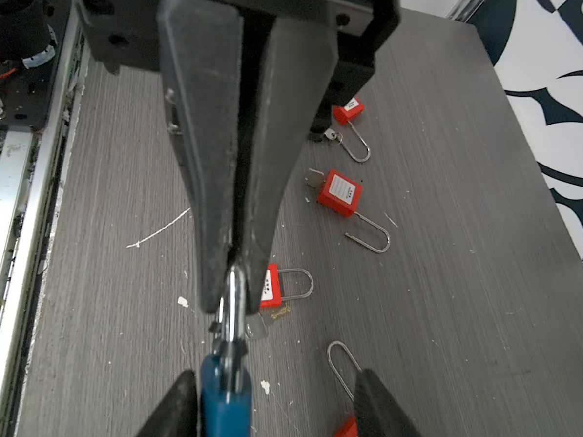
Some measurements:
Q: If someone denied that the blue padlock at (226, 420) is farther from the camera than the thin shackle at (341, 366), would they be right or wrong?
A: right
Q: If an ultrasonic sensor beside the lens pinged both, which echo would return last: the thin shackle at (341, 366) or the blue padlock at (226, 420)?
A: the thin shackle
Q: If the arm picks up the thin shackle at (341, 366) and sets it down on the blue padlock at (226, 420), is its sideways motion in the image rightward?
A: no
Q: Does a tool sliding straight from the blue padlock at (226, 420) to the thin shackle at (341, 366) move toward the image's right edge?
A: yes
